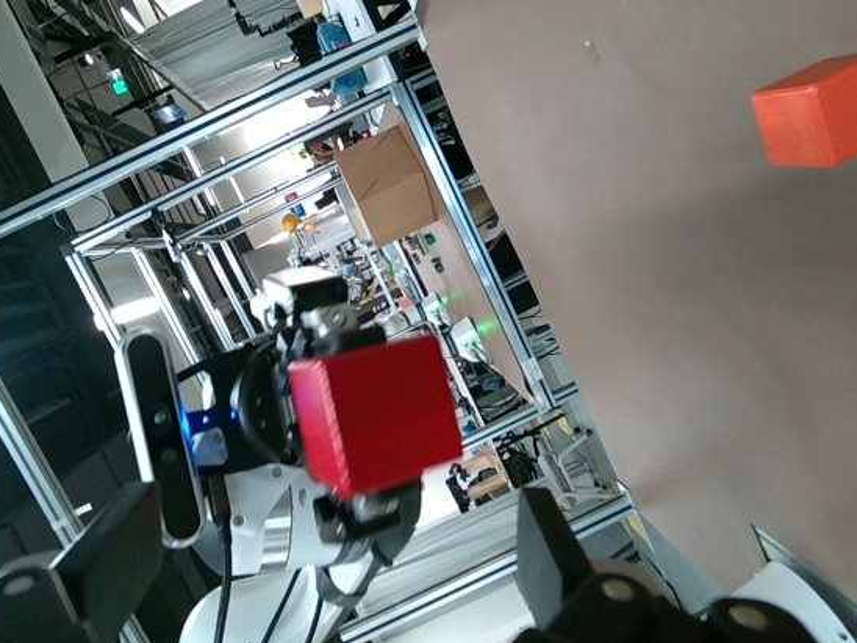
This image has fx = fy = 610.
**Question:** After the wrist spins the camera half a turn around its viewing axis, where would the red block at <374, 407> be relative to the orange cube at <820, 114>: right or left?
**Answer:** Right

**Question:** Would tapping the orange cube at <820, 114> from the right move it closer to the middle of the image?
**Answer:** Yes

